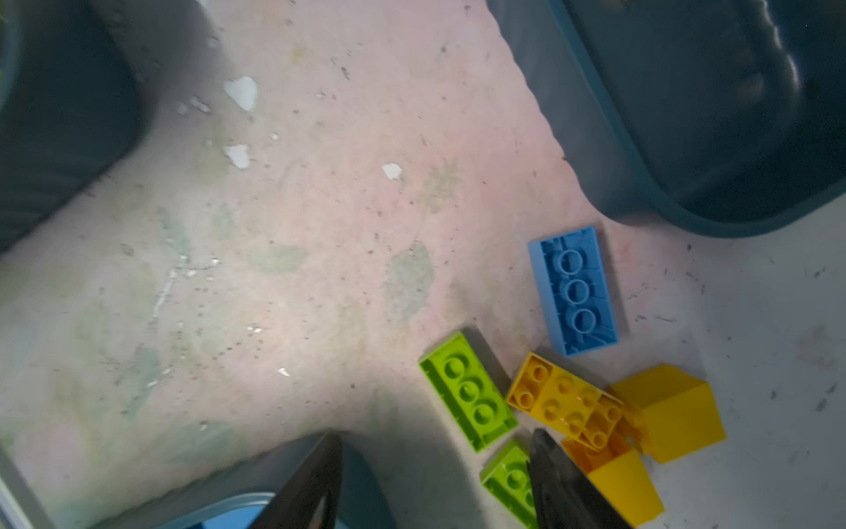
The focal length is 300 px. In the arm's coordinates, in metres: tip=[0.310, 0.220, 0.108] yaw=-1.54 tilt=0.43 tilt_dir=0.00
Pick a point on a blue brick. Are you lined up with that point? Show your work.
Blue brick: at (565, 256)
Going straight down, the gripper lands at: (424, 361)
Offset right in the image ≈ 0.082 m
Offset up in the image ≈ 0.059 m
Image right, in the arm's axes = (cos(yaw), sin(yaw)) = (cos(-1.54), sin(-1.54)) = (0.031, -1.000)
Image up, in the arm's axes = (-sin(yaw), cos(yaw)) = (1.000, 0.031)
Move = offset right × image right + offset up × image up = 0.082 × (0.031, -1.000) + 0.059 × (1.000, 0.031) = (0.062, -0.080) m
Goal = tip + move = (0.310, 0.220) + (0.062, -0.080) = (0.372, 0.140) m
Length of the move = √(0.062² + (-0.080)²) = 0.101 m
Lined up (within 0.02 m)? 0.101 ≥ 0.02, so no
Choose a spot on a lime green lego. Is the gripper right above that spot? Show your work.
Lime green lego: at (454, 370)
Going straight down, the gripper lands at: (424, 361)
Offset right in the image ≈ 0.018 m
Offset up in the image ≈ -0.006 m
Image right, in the arm's axes = (cos(yaw), sin(yaw)) = (cos(-1.54), sin(-1.54)) = (0.031, -1.000)
Image up, in the arm's axes = (-sin(yaw), cos(yaw)) = (1.000, 0.031)
Move = offset right × image right + offset up × image up = 0.018 × (0.031, -1.000) + (-0.006) × (1.000, 0.031) = (-0.005, -0.018) m
Goal = tip + move = (0.310, 0.220) + (-0.005, -0.018) = (0.305, 0.202) m
Length of the move = √((-0.005)² + (-0.018)²) = 0.019 m
Lined up (within 0.02 m)? 0.019 < 0.02, so yes
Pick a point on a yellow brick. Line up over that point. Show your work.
Yellow brick: at (671, 423)
Going straight down, the gripper lands at: (424, 361)
Offset right in the image ≈ 0.134 m
Offset up in the image ≈ -0.027 m
Image right, in the arm's axes = (cos(yaw), sin(yaw)) = (cos(-1.54), sin(-1.54)) = (0.031, -1.000)
Image up, in the arm's axes = (-sin(yaw), cos(yaw)) = (1.000, 0.031)
Move = offset right × image right + offset up × image up = 0.134 × (0.031, -1.000) + (-0.027) × (1.000, 0.031) = (-0.023, -0.135) m
Goal = tip + move = (0.310, 0.220) + (-0.023, -0.135) = (0.287, 0.085) m
Length of the move = √((-0.023)² + (-0.135)²) = 0.137 m
Lined up before the move (within 0.02 m)? 0.137 ≥ 0.02, so no
